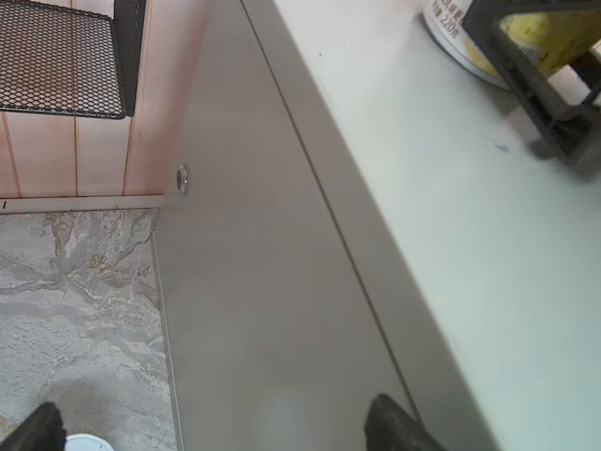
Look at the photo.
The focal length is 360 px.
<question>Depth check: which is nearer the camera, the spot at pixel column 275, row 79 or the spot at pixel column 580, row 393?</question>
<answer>the spot at pixel column 580, row 393</answer>
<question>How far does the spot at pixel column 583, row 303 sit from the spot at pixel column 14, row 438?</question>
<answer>0.17 metres</answer>
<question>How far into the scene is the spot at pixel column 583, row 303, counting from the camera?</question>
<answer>0.14 metres</answer>
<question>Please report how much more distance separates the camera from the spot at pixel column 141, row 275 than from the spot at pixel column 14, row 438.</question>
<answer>0.35 metres</answer>
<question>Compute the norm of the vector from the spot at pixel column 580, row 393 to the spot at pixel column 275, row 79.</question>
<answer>0.14 metres</answer>
